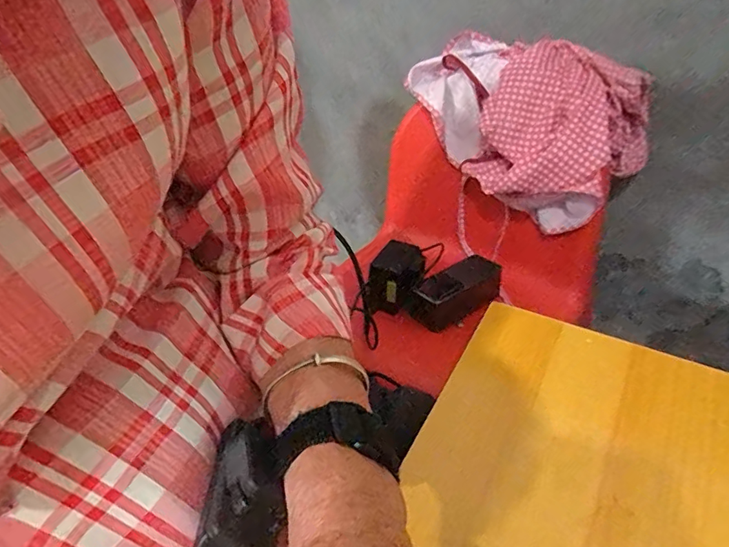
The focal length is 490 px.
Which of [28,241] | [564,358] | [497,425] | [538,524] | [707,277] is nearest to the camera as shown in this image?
[28,241]

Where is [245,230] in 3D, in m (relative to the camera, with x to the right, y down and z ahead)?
(-0.065, -0.023, 0.271)

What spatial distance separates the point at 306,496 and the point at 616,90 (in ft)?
1.927

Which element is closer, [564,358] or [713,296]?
[564,358]

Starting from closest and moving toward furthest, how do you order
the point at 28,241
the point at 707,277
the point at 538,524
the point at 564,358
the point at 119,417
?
the point at 28,241, the point at 119,417, the point at 538,524, the point at 564,358, the point at 707,277

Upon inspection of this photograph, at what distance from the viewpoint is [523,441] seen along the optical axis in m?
0.284

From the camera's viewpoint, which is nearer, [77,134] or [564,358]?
[77,134]

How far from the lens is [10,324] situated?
149 mm

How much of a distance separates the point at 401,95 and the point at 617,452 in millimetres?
671

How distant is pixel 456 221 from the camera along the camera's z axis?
0.748 metres

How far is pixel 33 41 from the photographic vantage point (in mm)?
142

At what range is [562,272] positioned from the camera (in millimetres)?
666

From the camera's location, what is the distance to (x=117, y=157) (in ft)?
0.538

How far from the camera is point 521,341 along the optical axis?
348 millimetres

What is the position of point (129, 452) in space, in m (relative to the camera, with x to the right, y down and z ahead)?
(-0.098, 0.075, 0.211)

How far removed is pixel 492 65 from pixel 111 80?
572 millimetres

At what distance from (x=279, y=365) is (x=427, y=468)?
0.104m

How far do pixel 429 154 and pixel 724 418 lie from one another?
0.517 metres

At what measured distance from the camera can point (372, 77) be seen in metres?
0.831

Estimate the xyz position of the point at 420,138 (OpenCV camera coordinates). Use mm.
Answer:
(82, -194, 706)

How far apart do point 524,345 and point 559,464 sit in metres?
0.092

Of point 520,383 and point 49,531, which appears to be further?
point 520,383

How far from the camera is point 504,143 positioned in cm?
60.0
